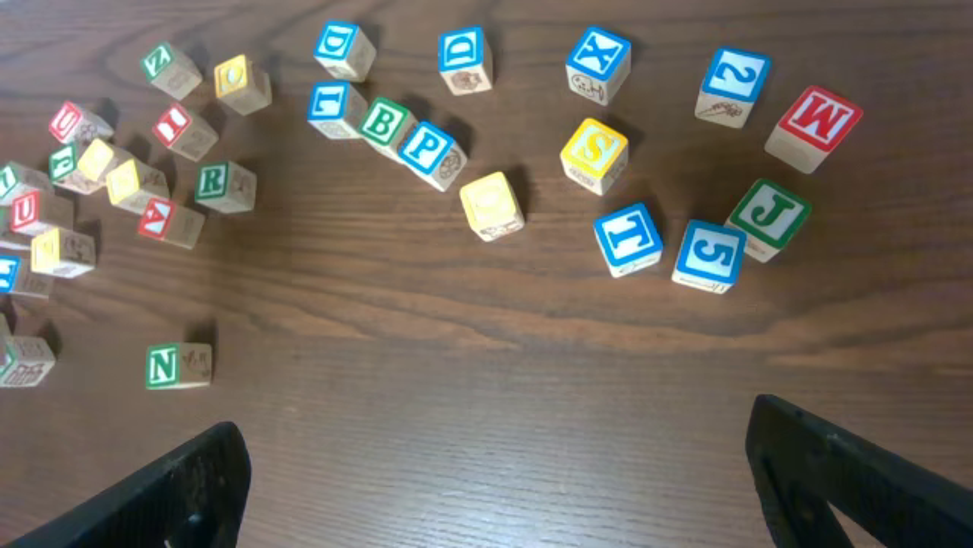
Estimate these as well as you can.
**Is the blue-framed cube @ (x=630, y=242) more than 0.02 metres wide, edge to edge?**
Yes

**I'm curious how wide the pale-yellow-topped cube @ (x=491, y=207) is. (in meters) Round it.**
0.03 metres, roughly.

**Estimate the camera's range to the pale-yellow-topped cube @ (x=491, y=207). (in meters) Round it.**
Somewhere near 0.30 metres.

